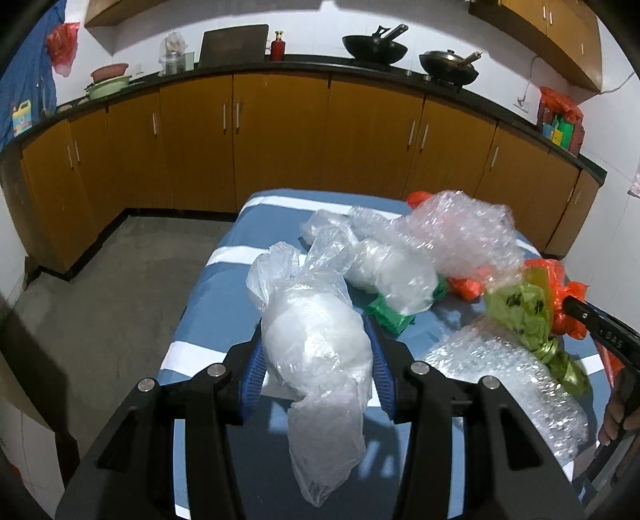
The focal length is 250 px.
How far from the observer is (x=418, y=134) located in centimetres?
85.3

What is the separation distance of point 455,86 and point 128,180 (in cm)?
179.3

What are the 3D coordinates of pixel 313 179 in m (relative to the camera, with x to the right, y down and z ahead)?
(-0.024, -0.342, 1.015)

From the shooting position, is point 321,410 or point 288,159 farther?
point 288,159

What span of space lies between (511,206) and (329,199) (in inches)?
47.52

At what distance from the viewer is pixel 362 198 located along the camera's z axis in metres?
0.398

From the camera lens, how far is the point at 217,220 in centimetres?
119.9

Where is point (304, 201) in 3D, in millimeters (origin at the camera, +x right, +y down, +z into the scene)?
(-23, -90, 371)

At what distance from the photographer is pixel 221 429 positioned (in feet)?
0.167

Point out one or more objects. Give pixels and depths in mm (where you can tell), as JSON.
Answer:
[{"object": "flat bubble sheet", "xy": [508, 384]}, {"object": "blue striped table", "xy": [224, 312], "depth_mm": 205}, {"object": "clear plastic bag", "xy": [316, 352]}, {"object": "green bag", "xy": [390, 316]}]

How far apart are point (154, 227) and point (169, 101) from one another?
67.1cm

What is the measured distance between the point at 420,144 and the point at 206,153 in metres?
0.917

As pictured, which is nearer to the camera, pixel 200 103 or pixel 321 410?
pixel 321 410

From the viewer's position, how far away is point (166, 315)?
0.751 m

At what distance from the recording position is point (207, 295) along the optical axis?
8.52 inches

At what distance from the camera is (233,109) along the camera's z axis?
0.812 meters

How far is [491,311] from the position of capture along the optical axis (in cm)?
18.1

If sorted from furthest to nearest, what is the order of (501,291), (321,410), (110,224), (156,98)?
1. (110,224)
2. (156,98)
3. (501,291)
4. (321,410)
